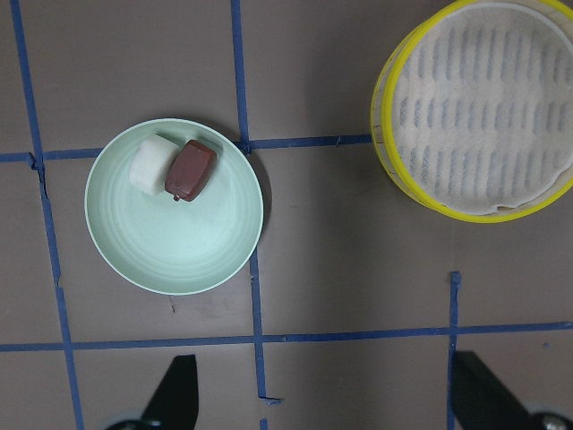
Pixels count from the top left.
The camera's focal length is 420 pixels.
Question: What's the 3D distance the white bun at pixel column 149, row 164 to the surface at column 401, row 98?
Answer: 0.274 m

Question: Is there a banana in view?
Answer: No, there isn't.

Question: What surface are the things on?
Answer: They are on a flat grey-brown surface marked with a grid of blue lines.

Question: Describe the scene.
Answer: A pale green plate holding a small white item and a small brown item sits on a grey-brown surface marked with blue lines. At the upper right is a round, yellow-rimmed container with a pale, ridged interior. Dark gripper parts show at the bottom edge.

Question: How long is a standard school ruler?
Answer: A standard school ruler is about 30 centimetres long.

